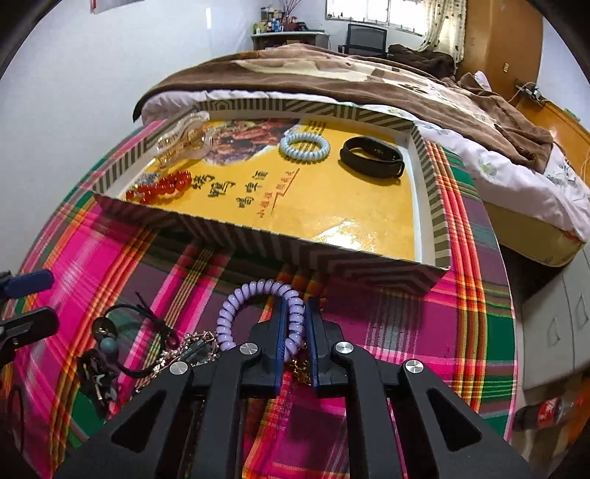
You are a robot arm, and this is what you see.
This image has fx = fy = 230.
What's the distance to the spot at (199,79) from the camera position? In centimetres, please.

58.7 centimetres

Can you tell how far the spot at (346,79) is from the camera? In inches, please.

25.4 inches

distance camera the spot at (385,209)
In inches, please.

7.0 inches

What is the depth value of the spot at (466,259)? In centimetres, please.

14.9 centimetres

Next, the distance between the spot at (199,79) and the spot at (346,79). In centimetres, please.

52.9 centimetres

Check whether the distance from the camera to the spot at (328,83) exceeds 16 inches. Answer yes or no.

Yes

